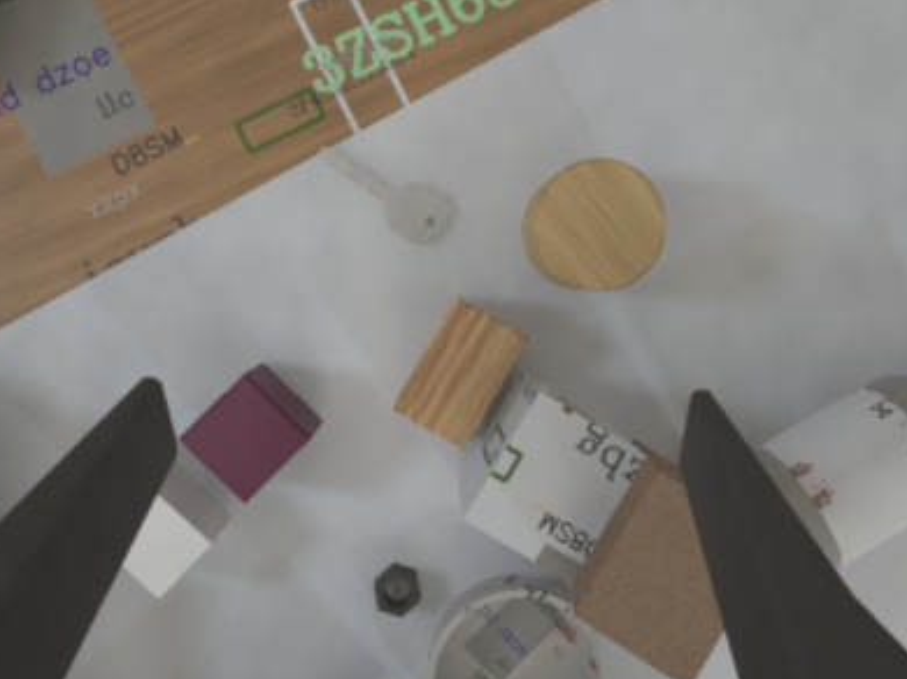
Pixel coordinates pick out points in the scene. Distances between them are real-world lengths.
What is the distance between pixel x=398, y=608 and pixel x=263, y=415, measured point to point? 9cm
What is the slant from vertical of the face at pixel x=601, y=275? 88 degrees
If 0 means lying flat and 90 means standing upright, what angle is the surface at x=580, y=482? 0 degrees
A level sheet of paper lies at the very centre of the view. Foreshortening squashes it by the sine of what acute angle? 85 degrees
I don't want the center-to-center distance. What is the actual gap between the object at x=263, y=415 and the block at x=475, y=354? 3cm
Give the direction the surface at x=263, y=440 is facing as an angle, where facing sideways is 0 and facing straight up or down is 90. 90 degrees
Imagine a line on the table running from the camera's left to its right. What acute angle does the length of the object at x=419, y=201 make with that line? 34 degrees
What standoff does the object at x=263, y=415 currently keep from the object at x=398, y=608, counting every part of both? 6cm
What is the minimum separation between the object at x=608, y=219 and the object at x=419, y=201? 3cm
